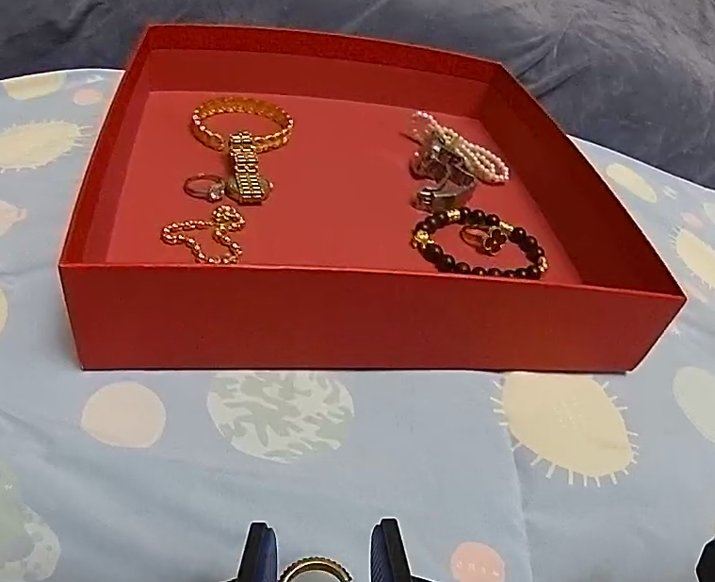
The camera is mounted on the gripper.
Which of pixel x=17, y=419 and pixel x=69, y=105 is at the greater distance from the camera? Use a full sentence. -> Checking pixel x=17, y=419 against pixel x=69, y=105, the farther from the camera turns out to be pixel x=69, y=105.
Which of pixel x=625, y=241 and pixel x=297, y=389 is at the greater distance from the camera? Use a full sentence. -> Checking pixel x=625, y=241 against pixel x=297, y=389, the farther from the camera turns out to be pixel x=625, y=241.
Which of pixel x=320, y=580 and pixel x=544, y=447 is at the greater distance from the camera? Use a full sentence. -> Checking pixel x=320, y=580 against pixel x=544, y=447, the farther from the camera turns out to be pixel x=544, y=447.
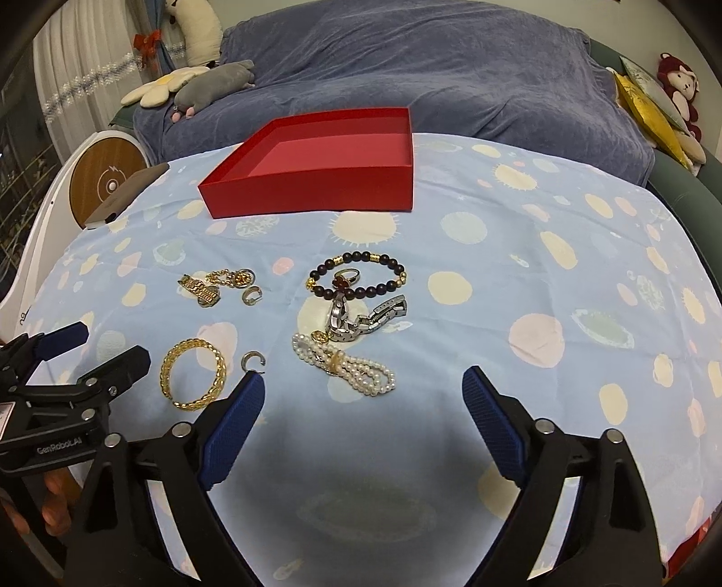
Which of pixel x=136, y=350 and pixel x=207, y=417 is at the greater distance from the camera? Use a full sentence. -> Checking pixel x=136, y=350 against pixel x=207, y=417, the farther from the camera turns out to be pixel x=136, y=350.
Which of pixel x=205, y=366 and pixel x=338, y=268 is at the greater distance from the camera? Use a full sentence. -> Checking pixel x=205, y=366 against pixel x=338, y=268, the farther from the camera turns out to be pixel x=338, y=268.
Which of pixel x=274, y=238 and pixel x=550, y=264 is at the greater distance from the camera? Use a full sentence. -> Checking pixel x=274, y=238 against pixel x=550, y=264, the farther from the camera turns out to be pixel x=274, y=238.
